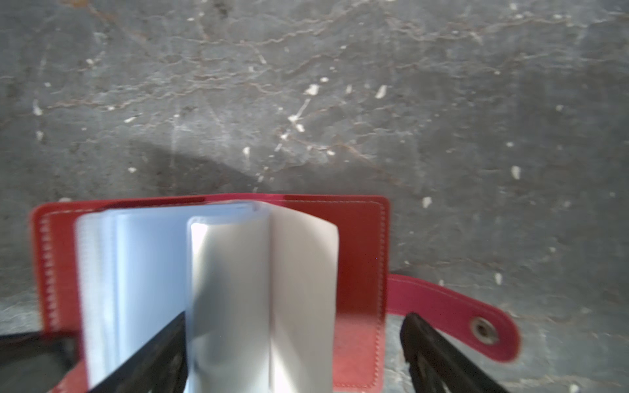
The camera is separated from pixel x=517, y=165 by 12.1 centimetres.
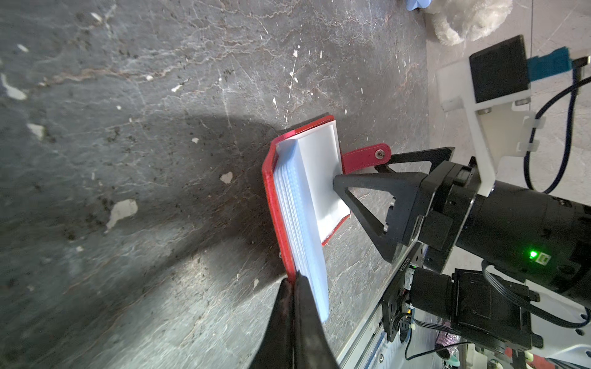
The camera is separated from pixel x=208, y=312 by 11.8 centimetres.
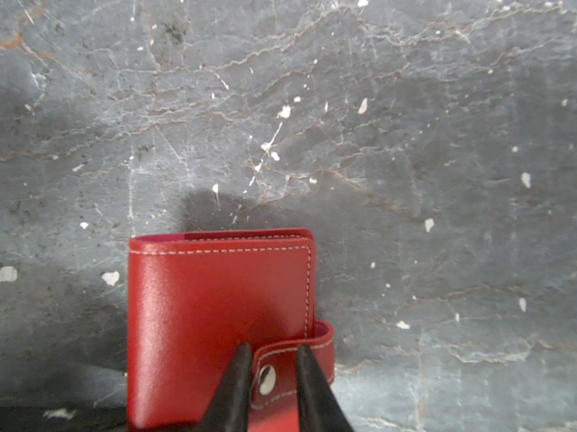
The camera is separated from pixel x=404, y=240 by 12.1 centimetres.
